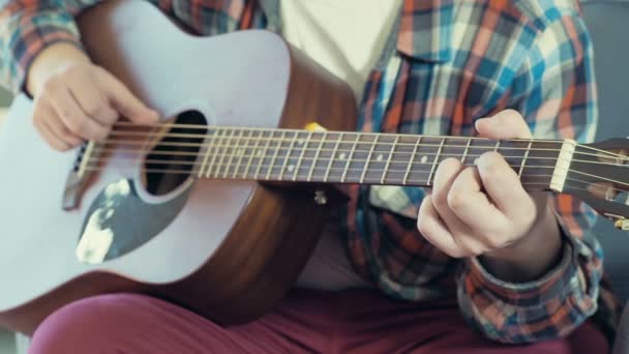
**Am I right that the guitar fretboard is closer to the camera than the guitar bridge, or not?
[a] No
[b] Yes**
b

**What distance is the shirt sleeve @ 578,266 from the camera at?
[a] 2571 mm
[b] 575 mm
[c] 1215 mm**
c

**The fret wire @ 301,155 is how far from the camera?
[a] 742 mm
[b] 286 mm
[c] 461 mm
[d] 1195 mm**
d

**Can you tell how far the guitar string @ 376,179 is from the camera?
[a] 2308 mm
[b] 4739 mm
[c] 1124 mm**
c

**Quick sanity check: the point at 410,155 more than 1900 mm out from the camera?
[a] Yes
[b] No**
b

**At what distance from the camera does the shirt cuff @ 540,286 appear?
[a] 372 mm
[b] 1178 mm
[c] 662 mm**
b

